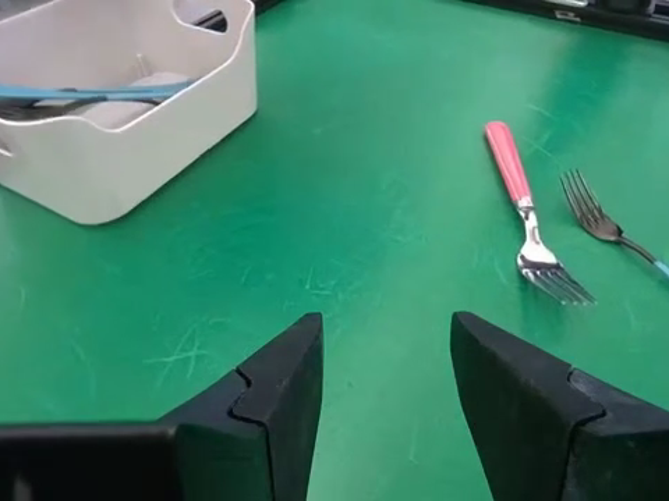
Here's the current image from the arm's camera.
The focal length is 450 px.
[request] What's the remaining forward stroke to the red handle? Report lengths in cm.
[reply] 25.8
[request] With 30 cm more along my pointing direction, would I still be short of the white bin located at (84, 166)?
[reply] no
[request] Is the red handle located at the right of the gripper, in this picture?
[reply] yes
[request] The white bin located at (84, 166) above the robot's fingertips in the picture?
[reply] yes
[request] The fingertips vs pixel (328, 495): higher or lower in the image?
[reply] higher
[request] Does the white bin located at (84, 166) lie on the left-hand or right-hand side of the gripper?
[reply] left
